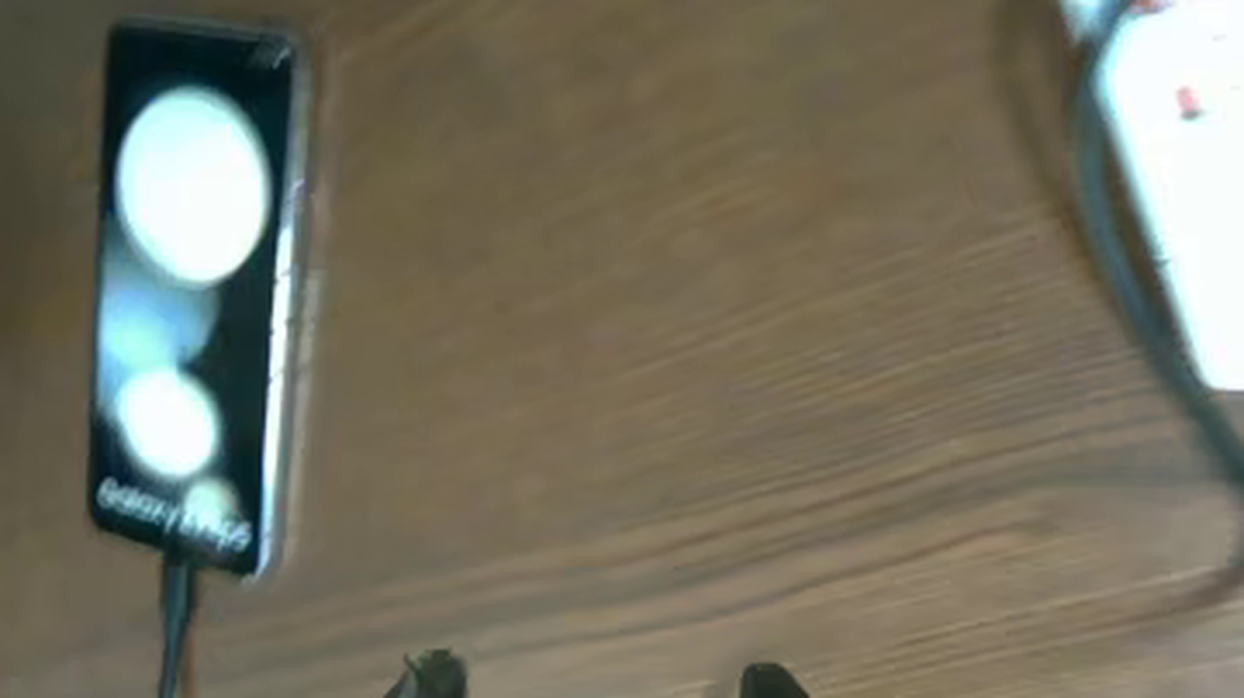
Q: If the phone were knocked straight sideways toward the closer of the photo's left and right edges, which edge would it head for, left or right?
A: left
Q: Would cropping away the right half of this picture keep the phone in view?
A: yes
